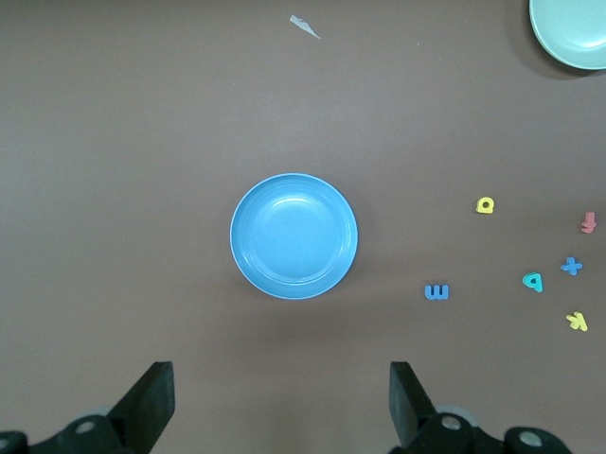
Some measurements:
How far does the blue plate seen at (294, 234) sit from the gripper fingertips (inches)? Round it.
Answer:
Around 17 inches.
